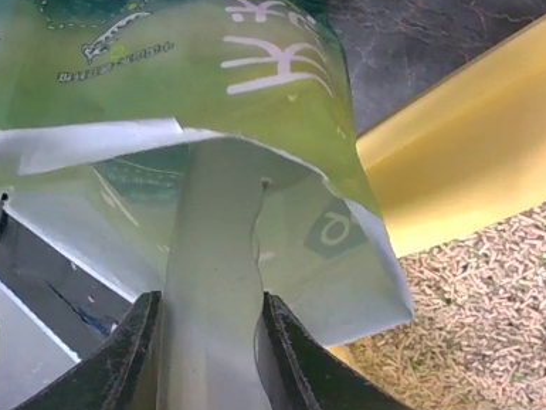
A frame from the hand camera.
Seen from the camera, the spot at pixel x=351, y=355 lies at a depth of 15.0 in.
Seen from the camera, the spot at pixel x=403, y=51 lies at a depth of 12.2 in.
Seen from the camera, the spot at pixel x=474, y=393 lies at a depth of 13.5 in.
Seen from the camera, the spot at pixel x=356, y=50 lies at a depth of 12.6 in.
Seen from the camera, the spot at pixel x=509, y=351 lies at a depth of 12.8 in.
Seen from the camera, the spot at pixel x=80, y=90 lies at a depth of 6.3 in.
